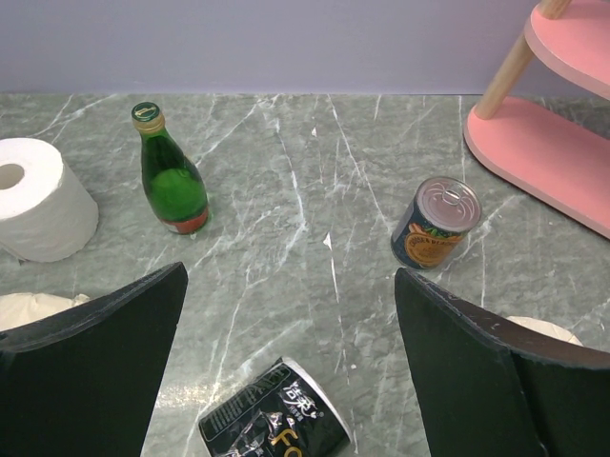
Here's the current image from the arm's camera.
- From the camera's view, which side of the black packet located at x=280, y=416 should you push, right or left, to slide it away from the green bottle located at x=174, y=189?
- Left.
- To have a horizontal scan of the image reach the tin can located at x=443, y=211 only after the green bottle located at x=174, y=189, should it begin at the right or left edge?
- Left.
- Would shifting the tin can located at x=443, y=211 to the right, in the camera's view, reduce its clearance from the black packet located at x=280, y=416?
- No.
